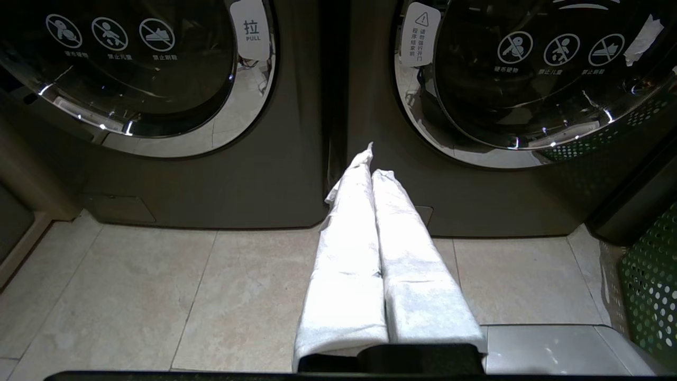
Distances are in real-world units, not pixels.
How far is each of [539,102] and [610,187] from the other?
36.0 centimetres

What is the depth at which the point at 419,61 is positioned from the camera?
0.590 meters

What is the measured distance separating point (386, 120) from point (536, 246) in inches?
24.31

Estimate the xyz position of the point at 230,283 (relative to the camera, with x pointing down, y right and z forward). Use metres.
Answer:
(0.230, -0.276, 0.906)

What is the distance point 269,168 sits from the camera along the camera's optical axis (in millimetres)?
812

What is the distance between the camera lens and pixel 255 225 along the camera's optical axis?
981 mm

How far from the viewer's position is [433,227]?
95.2 centimetres

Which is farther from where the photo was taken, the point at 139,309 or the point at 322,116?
the point at 139,309

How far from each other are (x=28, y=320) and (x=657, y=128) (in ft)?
4.742

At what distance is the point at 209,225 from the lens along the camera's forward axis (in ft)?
3.207

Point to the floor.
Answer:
[158, 297]

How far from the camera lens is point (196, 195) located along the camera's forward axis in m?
0.877

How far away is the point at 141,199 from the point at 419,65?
0.737 metres

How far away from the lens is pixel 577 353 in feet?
1.836

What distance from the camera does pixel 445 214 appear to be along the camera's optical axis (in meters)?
0.905

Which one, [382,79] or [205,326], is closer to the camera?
[382,79]

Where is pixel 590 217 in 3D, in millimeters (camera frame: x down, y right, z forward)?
(69, 723, 1001)

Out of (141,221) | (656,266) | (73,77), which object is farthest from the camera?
(141,221)
